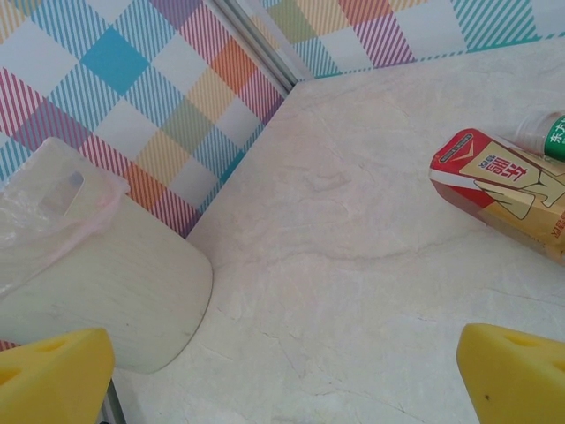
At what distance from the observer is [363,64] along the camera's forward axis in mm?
654

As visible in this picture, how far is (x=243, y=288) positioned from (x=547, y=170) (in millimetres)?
386

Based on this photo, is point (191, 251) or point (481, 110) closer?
point (481, 110)

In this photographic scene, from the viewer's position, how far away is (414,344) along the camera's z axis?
313 millimetres

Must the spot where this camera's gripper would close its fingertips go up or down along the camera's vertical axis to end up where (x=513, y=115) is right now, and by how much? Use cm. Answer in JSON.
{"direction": "up", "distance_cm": 14.4}

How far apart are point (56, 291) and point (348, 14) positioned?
1.944 feet

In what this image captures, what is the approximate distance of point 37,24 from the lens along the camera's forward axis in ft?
1.844

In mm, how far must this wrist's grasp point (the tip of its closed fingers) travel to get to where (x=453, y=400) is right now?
251

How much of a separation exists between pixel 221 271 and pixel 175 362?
151 millimetres

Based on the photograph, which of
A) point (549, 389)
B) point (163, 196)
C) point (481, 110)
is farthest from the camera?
point (163, 196)

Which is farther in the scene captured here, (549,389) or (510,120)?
(510,120)

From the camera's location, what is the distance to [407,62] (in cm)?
58.8

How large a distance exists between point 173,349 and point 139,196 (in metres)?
0.334

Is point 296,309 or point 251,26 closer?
point 296,309

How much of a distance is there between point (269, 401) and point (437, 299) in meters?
0.207

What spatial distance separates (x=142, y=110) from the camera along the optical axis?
68.1 cm

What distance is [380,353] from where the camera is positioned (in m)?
0.329

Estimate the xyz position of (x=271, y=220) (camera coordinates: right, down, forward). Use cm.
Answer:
(-1.1, 1.2, 56.1)

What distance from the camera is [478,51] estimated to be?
0.474 meters

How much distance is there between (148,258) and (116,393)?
0.880 ft

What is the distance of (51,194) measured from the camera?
0.389 metres

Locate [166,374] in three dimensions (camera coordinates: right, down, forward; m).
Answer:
(-0.166, 0.240, 0.510)

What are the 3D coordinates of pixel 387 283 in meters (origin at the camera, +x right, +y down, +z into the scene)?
(0.115, 0.074, 0.366)

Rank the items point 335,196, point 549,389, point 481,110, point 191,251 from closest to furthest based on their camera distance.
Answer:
point 549,389 → point 481,110 → point 335,196 → point 191,251

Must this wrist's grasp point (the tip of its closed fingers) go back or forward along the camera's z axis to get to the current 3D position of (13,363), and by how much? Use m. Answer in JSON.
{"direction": "back", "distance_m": 0.022}

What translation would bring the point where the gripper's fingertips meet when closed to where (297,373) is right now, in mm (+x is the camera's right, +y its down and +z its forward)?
(19, 138, 280)

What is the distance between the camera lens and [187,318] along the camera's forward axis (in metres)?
0.512
